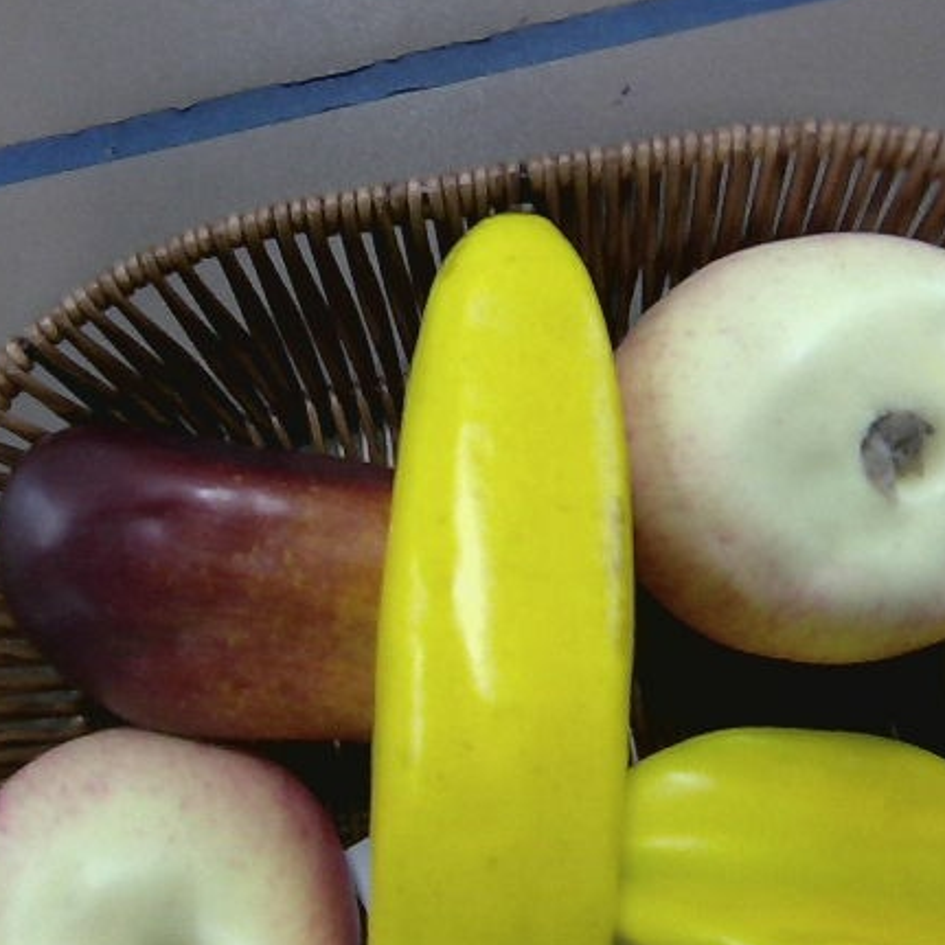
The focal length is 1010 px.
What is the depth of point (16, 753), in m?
0.23
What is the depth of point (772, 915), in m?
0.16
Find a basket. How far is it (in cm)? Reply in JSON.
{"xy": [264, 329], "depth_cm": 22.3}
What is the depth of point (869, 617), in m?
0.16
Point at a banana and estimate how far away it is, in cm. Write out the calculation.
Position in the image: (507, 573)
Edges: (382, 597), (632, 610)
Apparent size = √((632 − 382)² + (610 − 597)²) = 250 px
Actual size ≈ 3.7 cm
Distance = focal length × actual size / apparent size = 1010 × 3.7 / 250 = 14.9 cm
